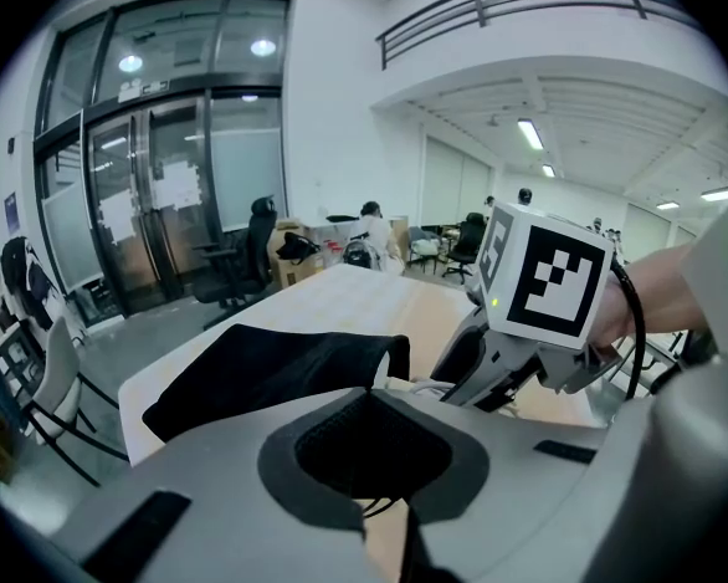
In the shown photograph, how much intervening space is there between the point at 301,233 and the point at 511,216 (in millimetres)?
2209

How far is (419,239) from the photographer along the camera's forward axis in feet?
10.967

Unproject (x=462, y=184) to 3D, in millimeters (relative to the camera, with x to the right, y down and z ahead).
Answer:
(2363, -2595, 3886)

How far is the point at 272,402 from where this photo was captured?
0.205m

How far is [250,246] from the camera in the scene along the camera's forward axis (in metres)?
1.356

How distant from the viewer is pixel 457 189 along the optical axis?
3881 mm

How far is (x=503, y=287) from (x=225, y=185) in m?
2.785

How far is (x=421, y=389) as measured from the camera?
0.170m

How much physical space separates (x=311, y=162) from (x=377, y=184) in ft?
3.446

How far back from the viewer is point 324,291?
49.5cm

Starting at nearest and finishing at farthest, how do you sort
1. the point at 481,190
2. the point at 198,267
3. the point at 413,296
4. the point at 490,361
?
the point at 490,361 → the point at 413,296 → the point at 198,267 → the point at 481,190

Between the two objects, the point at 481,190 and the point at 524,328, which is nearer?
the point at 524,328

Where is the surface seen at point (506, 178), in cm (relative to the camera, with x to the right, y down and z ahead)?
(418.4, -338.9, 428.9)

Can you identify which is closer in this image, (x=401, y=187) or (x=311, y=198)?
(x=311, y=198)

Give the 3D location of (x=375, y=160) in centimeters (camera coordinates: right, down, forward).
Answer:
(17.0, -194.8, 248.8)

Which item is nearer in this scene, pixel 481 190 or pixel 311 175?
pixel 311 175

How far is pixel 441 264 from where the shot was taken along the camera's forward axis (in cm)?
381.4

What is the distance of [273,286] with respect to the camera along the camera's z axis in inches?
87.08

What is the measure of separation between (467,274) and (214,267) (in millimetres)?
3782

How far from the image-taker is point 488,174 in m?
4.350

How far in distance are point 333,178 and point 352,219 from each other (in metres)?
0.777

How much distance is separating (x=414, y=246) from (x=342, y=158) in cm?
180.9

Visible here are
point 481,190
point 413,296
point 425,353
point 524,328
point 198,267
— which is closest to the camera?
point 524,328
